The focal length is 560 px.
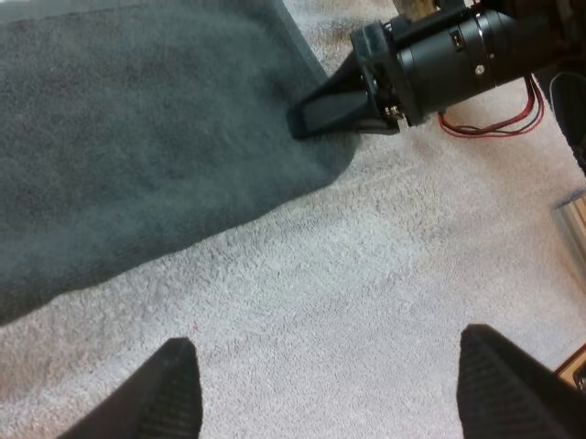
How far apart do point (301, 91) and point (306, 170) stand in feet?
0.21

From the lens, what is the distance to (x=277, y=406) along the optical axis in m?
0.33

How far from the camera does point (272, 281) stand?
0.36 m

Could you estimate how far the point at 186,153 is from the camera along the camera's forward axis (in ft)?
1.14

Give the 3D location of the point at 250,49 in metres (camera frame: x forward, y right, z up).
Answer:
(0.403, -0.041, 0.130)

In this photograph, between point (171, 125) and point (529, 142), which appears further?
point (529, 142)

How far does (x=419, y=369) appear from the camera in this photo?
1.312 feet

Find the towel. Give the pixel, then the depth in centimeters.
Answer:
[138, 137], 33.4 centimeters

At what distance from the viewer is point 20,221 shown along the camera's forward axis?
0.28 meters

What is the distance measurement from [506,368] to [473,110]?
48.1cm

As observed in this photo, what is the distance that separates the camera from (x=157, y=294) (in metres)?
0.31

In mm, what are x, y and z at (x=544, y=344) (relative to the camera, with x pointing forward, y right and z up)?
(487, 205, -99)

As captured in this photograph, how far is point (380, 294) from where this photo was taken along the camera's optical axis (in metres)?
0.40

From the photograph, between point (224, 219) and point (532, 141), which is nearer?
point (224, 219)

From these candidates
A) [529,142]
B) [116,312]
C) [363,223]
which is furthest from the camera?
[529,142]

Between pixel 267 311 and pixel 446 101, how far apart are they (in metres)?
0.17

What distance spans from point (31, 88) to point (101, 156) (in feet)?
0.17

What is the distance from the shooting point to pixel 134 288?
30.6 centimetres
